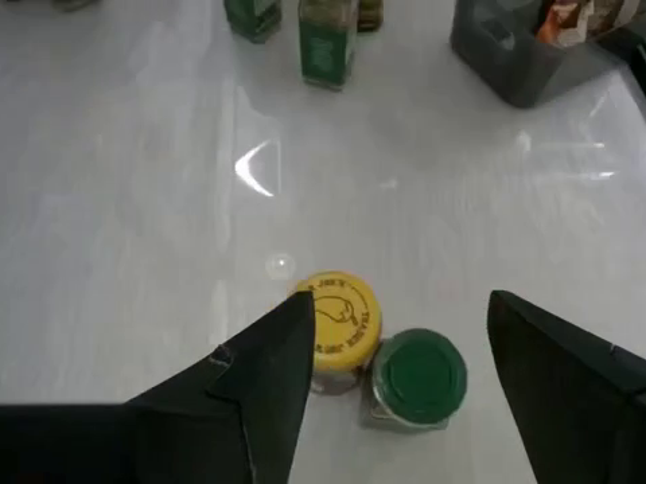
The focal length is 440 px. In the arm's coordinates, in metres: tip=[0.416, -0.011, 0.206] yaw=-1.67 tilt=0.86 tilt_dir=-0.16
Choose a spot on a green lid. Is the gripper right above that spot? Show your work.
Green lid: pixel (419, 365)
Spot straight below the gripper: (378, 390)
Gap right in the image ≈ 0.019 m
Gap up in the image ≈ 0.010 m
Image right, in the arm's axes = (cos(yaw), sin(yaw)) = (cos(-1.67), sin(-1.67)) = (-0.099, -0.995)
Image up, in the arm's axes = (-sin(yaw), cos(yaw)) = (0.995, -0.099)
Move = gap right × image right + gap up × image up = 0.019 × (-0.099, -0.995) + 0.010 × (0.995, -0.099) = (0.008, -0.020) m
New position = tip + move = (0.416, -0.011) + (0.008, -0.020) = (0.424, -0.031) m
Length of the move = √(0.008² + (-0.020)²) = 0.022 m
Lined up (within 0.02 m)? 0.022 ≥ 0.02, so no
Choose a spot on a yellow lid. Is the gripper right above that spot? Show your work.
Yellow lid: pixel (343, 297)
Spot straight below the gripper: (378, 390)
Gap right in the image ≈ -0.017 m
Gap up in the image ≈ 0.042 m
Image right, in the arm's axes = (cos(yaw), sin(yaw)) = (cos(-1.67), sin(-1.67)) = (-0.099, -0.995)
Image up, in the arm's axes = (-sin(yaw), cos(yaw)) = (0.995, -0.099)
Move = gap right × image right + gap up × image up = -0.017 × (-0.099, -0.995) + 0.042 × (0.995, -0.099) = (0.043, 0.013) m
New position = tip + move = (0.416, -0.011) + (0.043, 0.013) = (0.459, 0.002) m
Length of the move = √(0.043² + 0.013²) = 0.045 m
Lined up (within 0.02 m)? 0.045 ≥ 0.02, so no
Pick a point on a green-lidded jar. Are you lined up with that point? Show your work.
Green-lidded jar: pixel (260, 26)
Spot straight below the gripper: (378, 390)
Gap right in the image ≈ -0.106 m
Gap up in the image ≈ 0.352 m
Image right, in the arm's axes = (cos(yaw), sin(yaw)) = (cos(-1.67), sin(-1.67)) = (-0.099, -0.995)
Image up, in the arm's axes = (-sin(yaw), cos(yaw)) = (0.995, -0.099)
Move = gap right × image right + gap up × image up = -0.106 × (-0.099, -0.995) + 0.352 × (0.995, -0.099) = (0.361, 0.071) m
New position = tip + move = (0.416, -0.011) + (0.361, 0.071) = (0.777, 0.060) m
Length of the move = √(0.361² + 0.071²) = 0.368 m
Lined up (within 0.02 m)? 0.368 ≥ 0.02, so no
